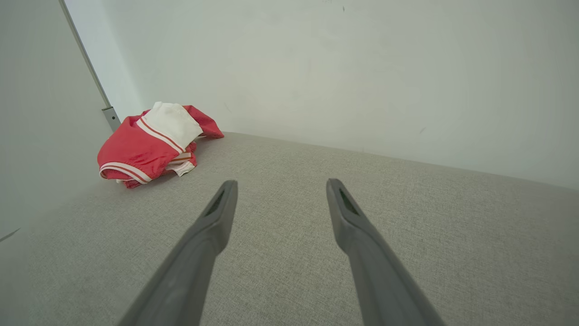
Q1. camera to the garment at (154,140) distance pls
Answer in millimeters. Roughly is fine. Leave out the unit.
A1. 379

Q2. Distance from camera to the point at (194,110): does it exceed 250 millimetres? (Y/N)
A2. Y

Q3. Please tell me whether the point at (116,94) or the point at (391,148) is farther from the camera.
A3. point at (116,94)

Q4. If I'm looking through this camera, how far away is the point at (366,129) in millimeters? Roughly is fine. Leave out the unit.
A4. 544

